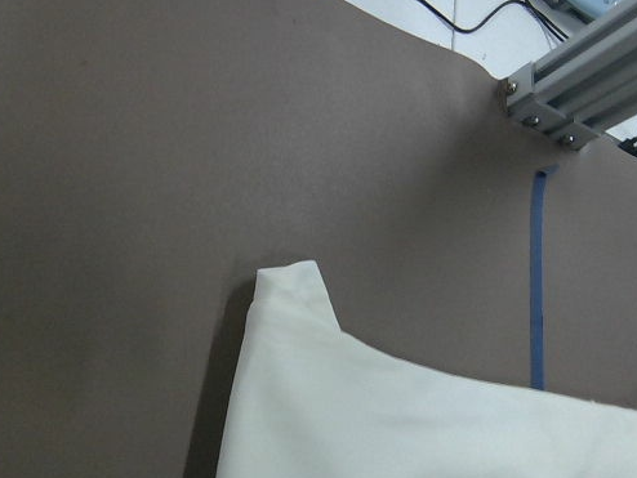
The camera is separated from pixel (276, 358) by 26.6 cm.
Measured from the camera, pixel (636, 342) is 39.5 cm away.
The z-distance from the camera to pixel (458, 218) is 35.2 cm.
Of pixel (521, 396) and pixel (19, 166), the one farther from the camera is pixel (521, 396).
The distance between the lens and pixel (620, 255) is 41.6 cm.
